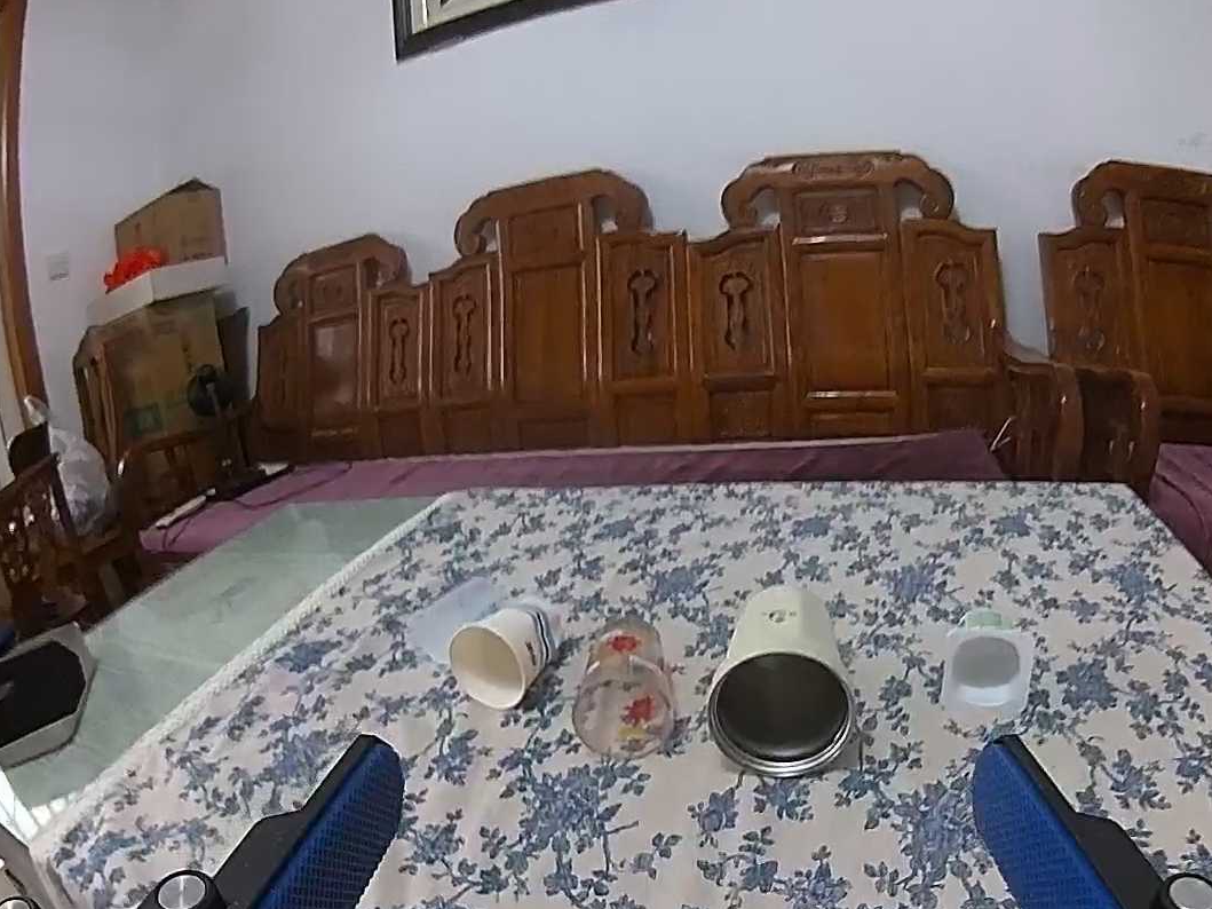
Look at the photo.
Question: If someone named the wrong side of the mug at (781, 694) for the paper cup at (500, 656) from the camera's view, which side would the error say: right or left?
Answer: right

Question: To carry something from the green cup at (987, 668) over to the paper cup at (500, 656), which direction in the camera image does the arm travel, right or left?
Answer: left

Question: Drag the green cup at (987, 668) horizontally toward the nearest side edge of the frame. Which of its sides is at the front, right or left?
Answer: right

